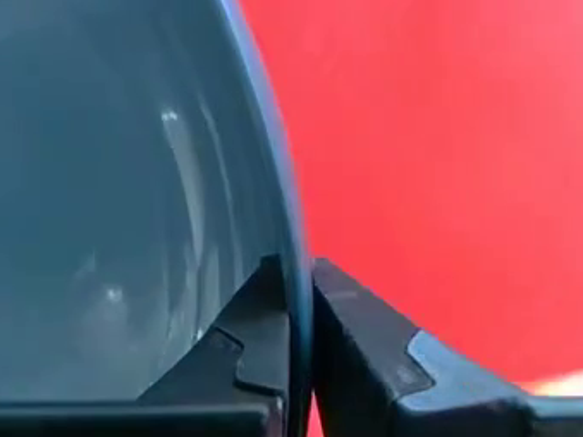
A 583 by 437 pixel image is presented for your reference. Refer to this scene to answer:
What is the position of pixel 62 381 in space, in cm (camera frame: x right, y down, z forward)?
(-5.9, 4.2, 14.3)

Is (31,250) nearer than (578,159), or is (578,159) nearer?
(31,250)

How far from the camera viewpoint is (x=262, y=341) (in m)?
0.072

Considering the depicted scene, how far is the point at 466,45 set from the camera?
24.6 cm

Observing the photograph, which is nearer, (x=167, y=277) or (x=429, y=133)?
(x=167, y=277)

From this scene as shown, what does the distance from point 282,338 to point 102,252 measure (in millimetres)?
78

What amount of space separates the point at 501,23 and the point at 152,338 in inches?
7.97

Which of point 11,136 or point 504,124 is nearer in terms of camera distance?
point 11,136

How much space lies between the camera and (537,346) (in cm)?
21.4

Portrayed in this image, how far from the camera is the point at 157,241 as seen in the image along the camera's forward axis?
13.2cm

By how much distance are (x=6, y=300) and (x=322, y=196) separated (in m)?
0.132

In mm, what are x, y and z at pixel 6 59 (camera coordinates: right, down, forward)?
(-69, -38, 130)

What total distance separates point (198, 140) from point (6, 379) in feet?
0.281

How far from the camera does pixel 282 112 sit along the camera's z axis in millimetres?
249

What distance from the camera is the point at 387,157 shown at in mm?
238

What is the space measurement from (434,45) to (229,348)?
0.213 metres

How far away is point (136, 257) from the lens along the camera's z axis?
0.442 feet

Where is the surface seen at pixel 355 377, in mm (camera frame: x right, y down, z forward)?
(8, 20, 74)

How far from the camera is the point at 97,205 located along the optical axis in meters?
0.134

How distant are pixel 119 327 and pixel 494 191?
15.8cm

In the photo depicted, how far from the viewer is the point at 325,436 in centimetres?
9.0
